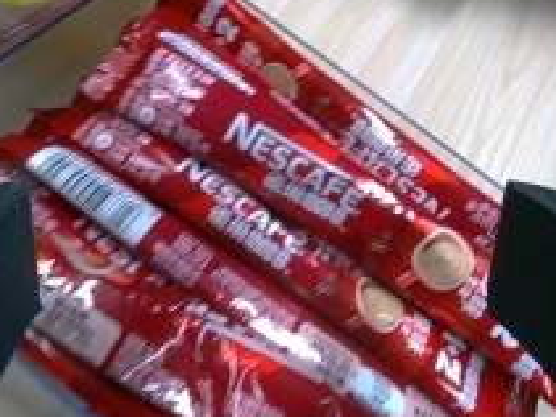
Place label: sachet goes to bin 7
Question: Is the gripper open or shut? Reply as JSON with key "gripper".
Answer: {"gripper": "open"}

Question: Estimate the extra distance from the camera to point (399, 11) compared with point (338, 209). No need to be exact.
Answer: Roughly 17 centimetres

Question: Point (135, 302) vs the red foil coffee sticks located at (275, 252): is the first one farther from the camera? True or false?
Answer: False

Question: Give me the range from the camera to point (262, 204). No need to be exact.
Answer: Roughly 15 centimetres

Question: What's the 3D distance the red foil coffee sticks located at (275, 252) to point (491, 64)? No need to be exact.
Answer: Roughly 22 centimetres

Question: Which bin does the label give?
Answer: Bin 7

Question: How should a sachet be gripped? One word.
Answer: Gently

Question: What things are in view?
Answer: Several red Nescafe sachets lie in a pile beside a pale wood-grain surface, with dark gripper fingers at the edges.

